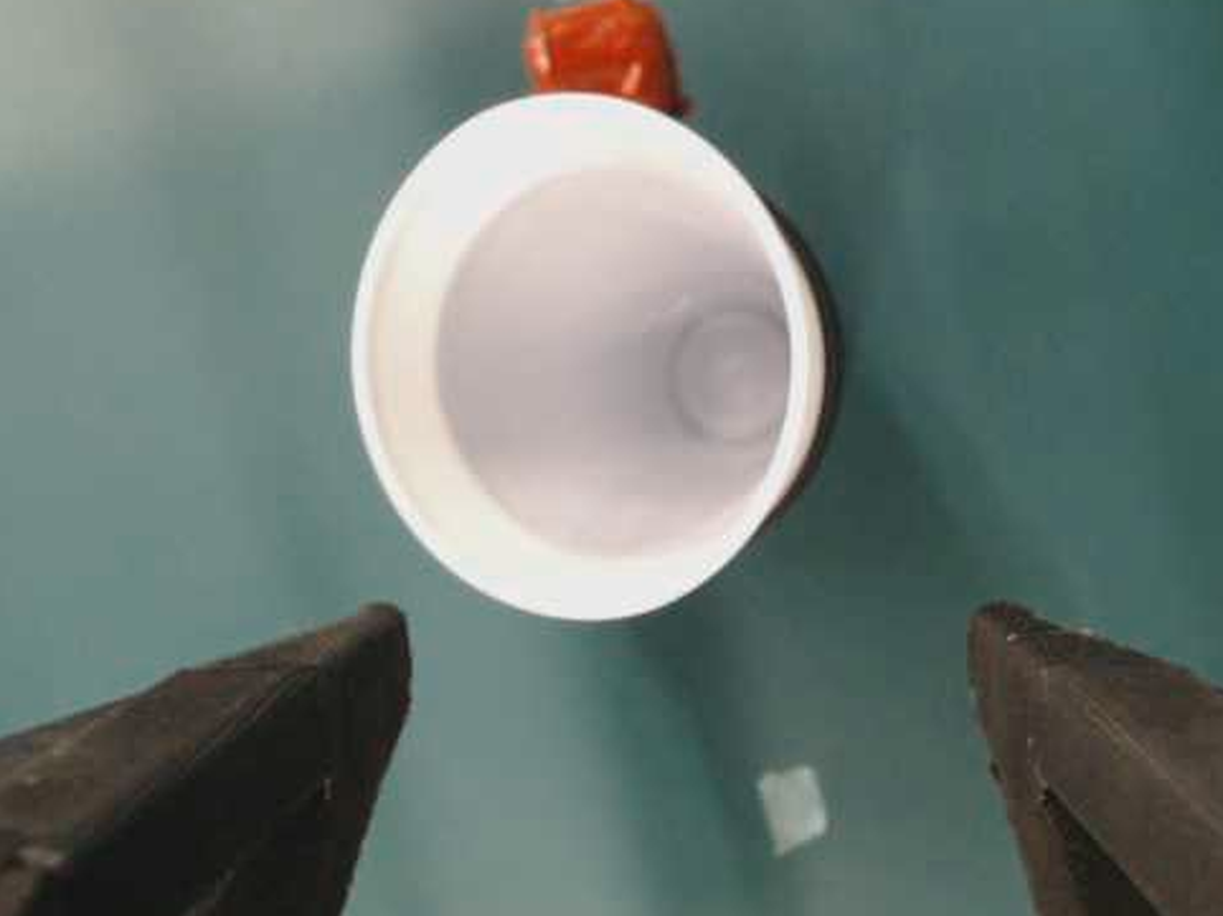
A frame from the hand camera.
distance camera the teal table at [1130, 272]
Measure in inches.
13.0 inches

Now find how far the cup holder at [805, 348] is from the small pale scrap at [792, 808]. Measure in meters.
0.130 meters

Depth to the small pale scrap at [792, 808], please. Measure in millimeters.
343 millimeters

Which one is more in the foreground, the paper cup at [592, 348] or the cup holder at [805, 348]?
the cup holder

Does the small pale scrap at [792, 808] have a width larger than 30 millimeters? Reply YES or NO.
NO

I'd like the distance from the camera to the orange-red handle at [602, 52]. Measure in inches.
10.3 inches

